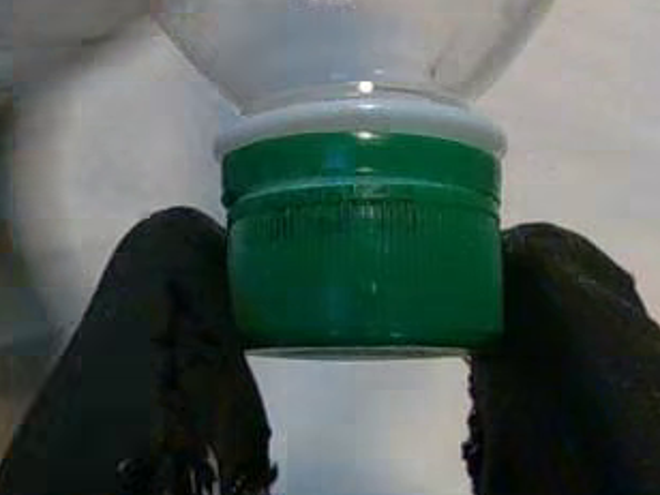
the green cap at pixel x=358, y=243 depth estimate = 7.7 centimeters
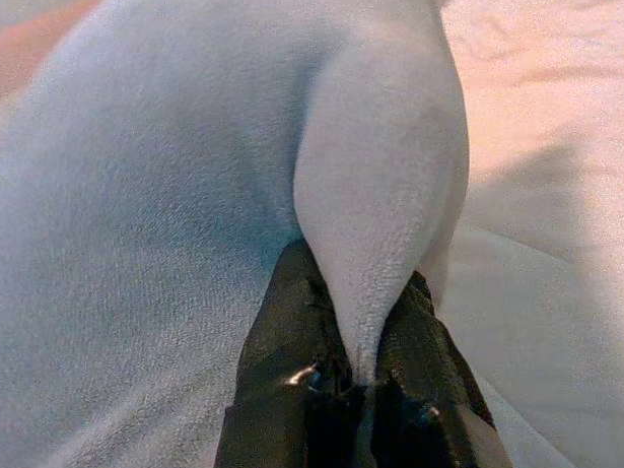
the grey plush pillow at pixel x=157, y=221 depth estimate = 8.8 centimeters
